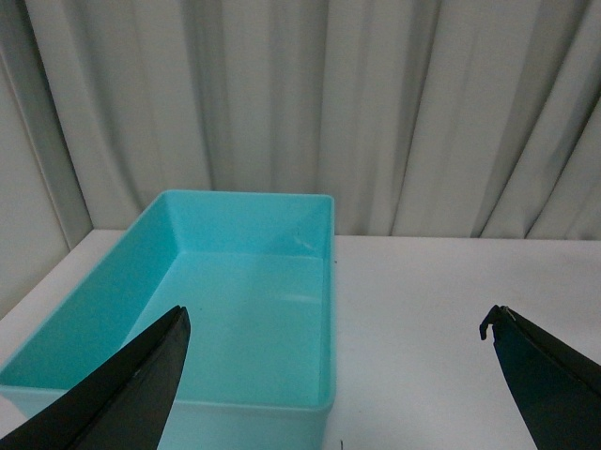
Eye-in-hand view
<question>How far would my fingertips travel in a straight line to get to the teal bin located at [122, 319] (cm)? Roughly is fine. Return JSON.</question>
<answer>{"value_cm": 38}</answer>
